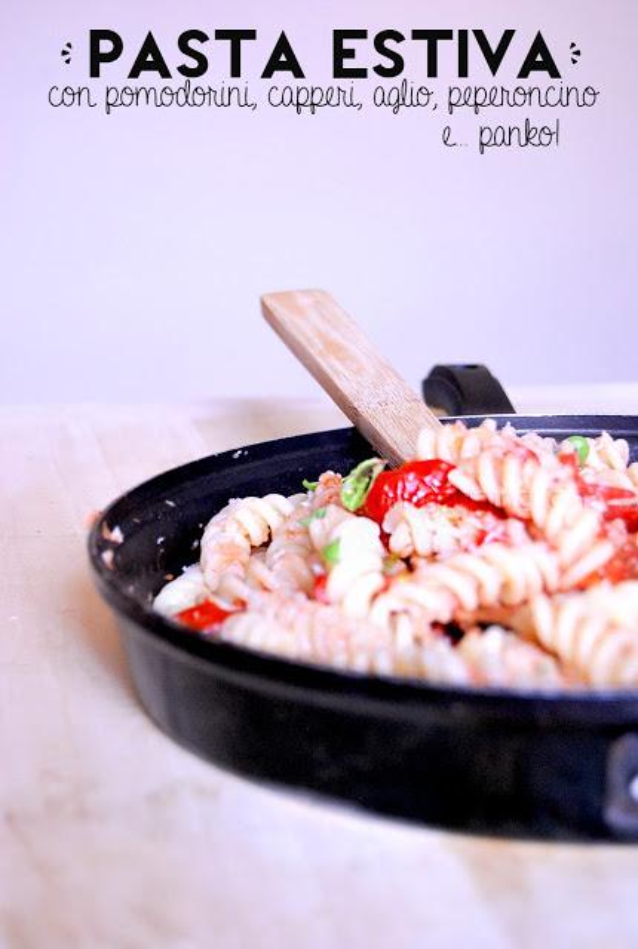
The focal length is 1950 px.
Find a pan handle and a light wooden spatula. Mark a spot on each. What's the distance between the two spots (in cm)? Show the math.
Pan handle: pixel (465, 390), depth ≈ 58.1 cm
Light wooden spatula: pixel (350, 369), depth ≈ 53.9 cm
Gap across the image ≈ 3.5 cm
Depth gap = 58.1 − 53.9 = 4.2 cm
Distance = √(gap across the image² + depth gap²) = √(3.5² + 4.2²) = 5.5 cm
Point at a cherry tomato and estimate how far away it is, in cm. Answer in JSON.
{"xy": [417, 490], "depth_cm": 45.3}
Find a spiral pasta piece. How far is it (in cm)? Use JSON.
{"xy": [339, 639], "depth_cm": 39.4}
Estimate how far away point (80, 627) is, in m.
0.472
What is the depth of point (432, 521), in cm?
44.3
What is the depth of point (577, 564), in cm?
41.5
